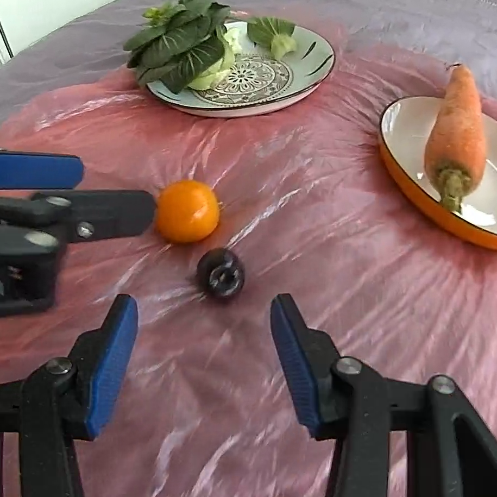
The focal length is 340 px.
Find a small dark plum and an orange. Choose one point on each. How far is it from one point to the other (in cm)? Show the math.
Small dark plum: pixel (220, 273), depth ≈ 16.6 cm
Orange: pixel (188, 211), depth ≈ 18.7 cm
Difference in the image plane ≈ 3.6 cm
Depth difference = 18.7 - 16.6 = 2.1 cm
Total distance = sqrt(difference in the image plane^2 + depth difference^2) = sqrt(3.6^2 + 2.1^2) = 4.2 cm
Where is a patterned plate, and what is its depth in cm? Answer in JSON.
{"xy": [314, 52], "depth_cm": 31.0}
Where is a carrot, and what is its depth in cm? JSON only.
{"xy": [458, 128], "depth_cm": 17.3}
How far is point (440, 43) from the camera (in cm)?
33.0
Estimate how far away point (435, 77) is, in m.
0.261
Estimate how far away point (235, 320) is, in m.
0.164
